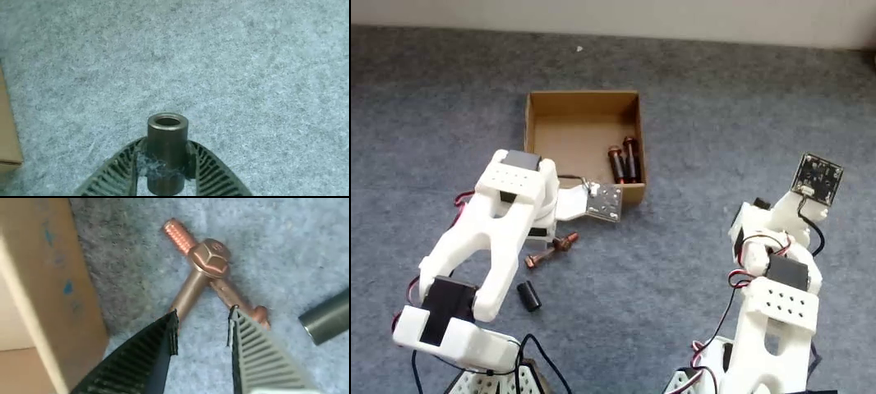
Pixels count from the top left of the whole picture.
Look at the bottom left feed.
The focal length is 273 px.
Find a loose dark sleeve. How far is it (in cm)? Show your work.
Position in the image: (337, 314)
Edge pixels: (329, 299), (346, 330)
Size in the image = √((346 − 329)² + (330 − 299)²) = 35 px
Real size ≈ 1.8 cm
Depth = focal length × real size / size in the image = 273 × 1.8 / 35 = 14.0 cm
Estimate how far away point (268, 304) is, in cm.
15.2
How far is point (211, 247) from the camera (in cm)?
12.6
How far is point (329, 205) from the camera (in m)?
0.13
